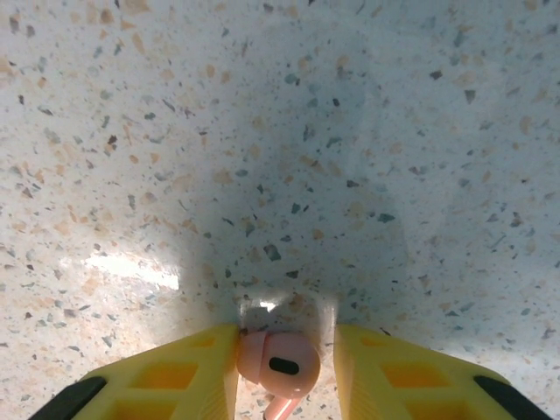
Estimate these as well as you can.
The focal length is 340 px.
### How far from the camera would you say point (17,61) is, in cm?
about 7.1 centimeters

### Give me the range from the camera to point (133,66). Answer in cm.
about 7.1 centimeters

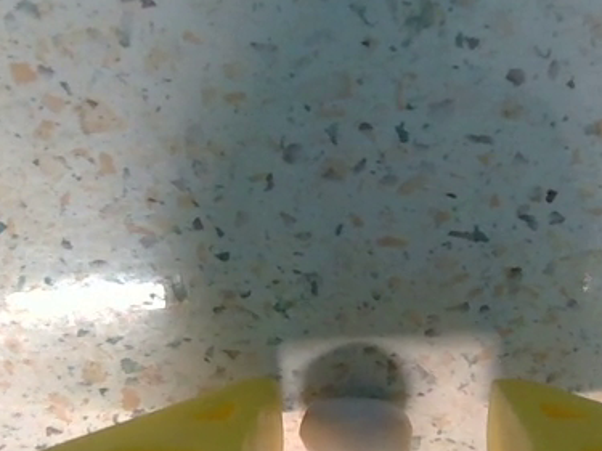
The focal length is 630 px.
### How far from the camera would you say point (5,414) is, in cm?
about 10.6 centimeters

### Give me the range from the camera to point (246,55). Answer in cm.
about 7.7 centimeters

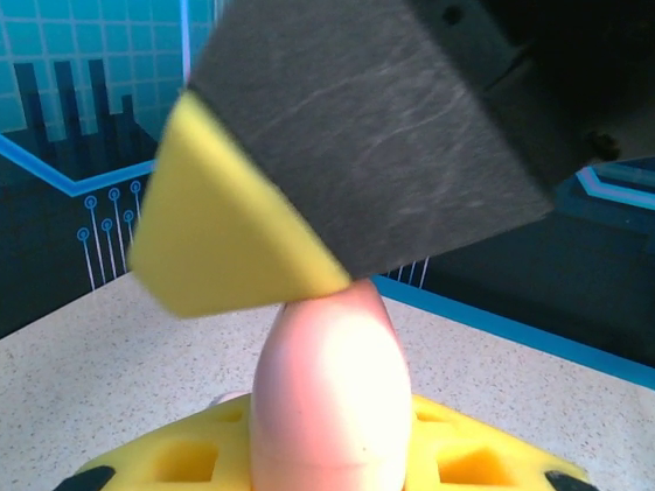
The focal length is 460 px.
### How far from the camera would you say point (9,427) is, in cm?
about 41.6 centimeters

### Give me the range from the camera to point (74,283). Answer in cm.
about 59.1 centimeters

